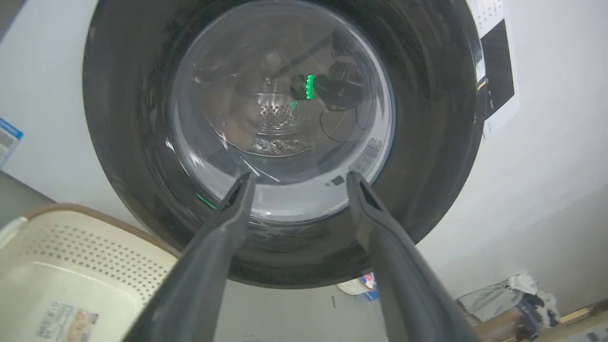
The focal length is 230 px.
> the depth at the spot at pixel column 72, row 199?
A. 610 mm
B. 188 mm
C. 279 mm
D. 412 mm
D.
> With the spot at pixel column 51, row 229 as zero, what's the depth of the spot at pixel column 93, row 320?
A. 36 mm
B. 18 mm
C. 9 mm
D. 73 mm
D.
> Tell me the distance from the viewpoint to the spot at pixel column 79, row 296.
A. 212 mm
B. 401 mm
B.
> Let me know the depth of the spot at pixel column 74, row 69.
A. 656 mm
B. 301 mm
B.
> Estimate the camera's range to the spot at pixel column 153, row 78.
A. 303 mm
B. 646 mm
A.
> How far into the scene is the spot at pixel column 215, row 38, counting from the camera?
A. 1972 mm
B. 318 mm
C. 1074 mm
D. 585 mm
B.
